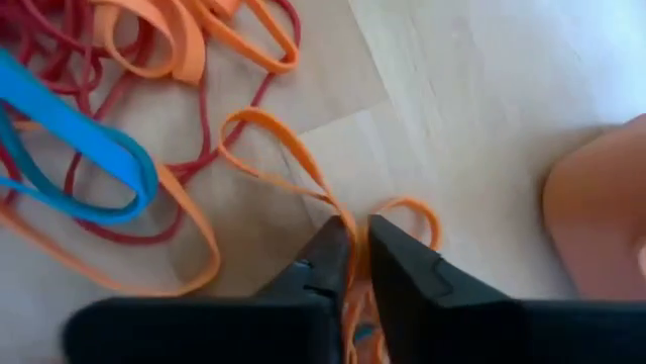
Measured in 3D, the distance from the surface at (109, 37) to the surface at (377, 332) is 12.5 cm.
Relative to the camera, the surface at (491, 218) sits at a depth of 13.4 cm.
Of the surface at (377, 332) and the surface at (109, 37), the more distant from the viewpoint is the surface at (377, 332).
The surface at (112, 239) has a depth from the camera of 10.1 cm.
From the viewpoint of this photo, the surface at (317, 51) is 12.3 cm away.
